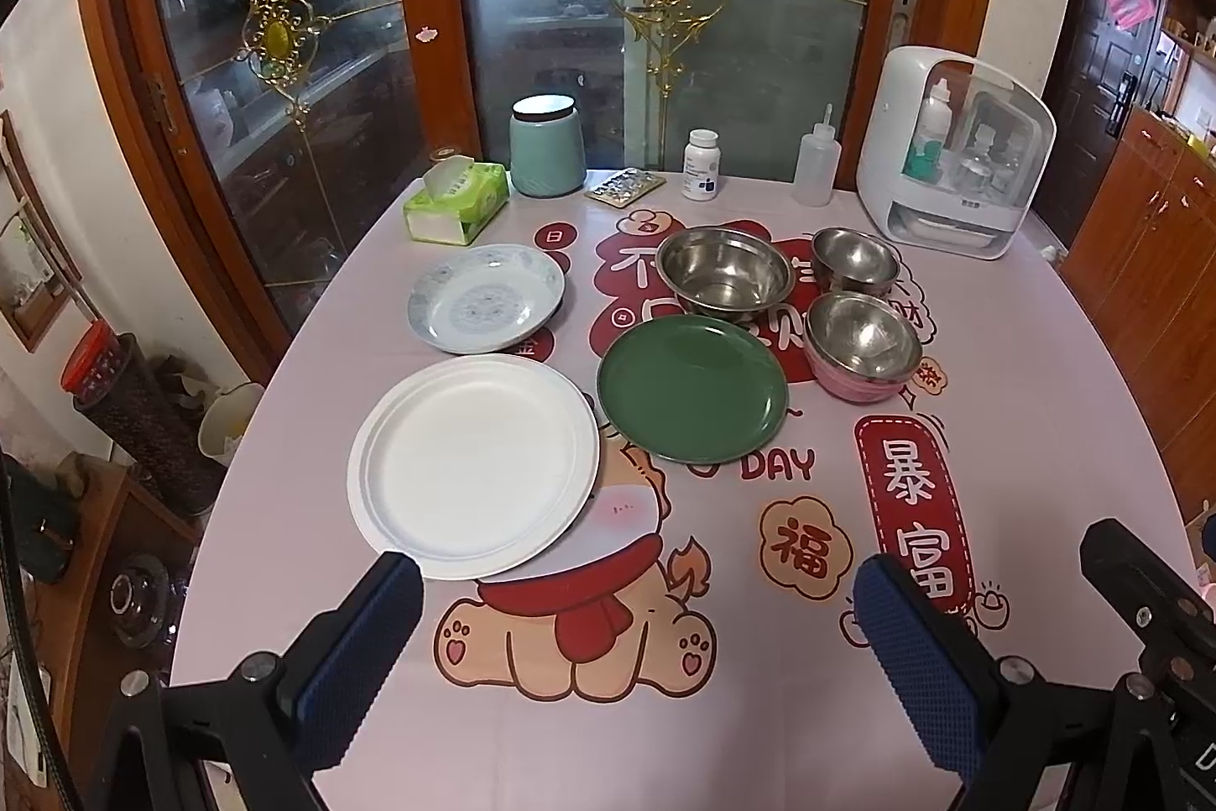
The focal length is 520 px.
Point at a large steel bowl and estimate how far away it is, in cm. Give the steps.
Position in the image: (724, 273)
Opposite edges: (656, 258), (792, 288)
Apparent size = sqrt((792 - 656)^2 + (288 - 258)^2) = 139 px
Real size ≈ 15.1 cm
Depth = focal length * real size / apparent size = 520 * 15.1 / 139 = 56.5 cm
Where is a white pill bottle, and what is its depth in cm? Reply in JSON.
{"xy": [701, 165], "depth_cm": 65.5}
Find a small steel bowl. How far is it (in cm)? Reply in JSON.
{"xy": [853, 261], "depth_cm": 56.5}
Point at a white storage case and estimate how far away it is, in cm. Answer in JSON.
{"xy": [952, 157], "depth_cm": 55.8}
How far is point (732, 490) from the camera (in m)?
0.424
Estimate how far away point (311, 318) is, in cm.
55.6
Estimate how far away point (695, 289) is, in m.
0.569
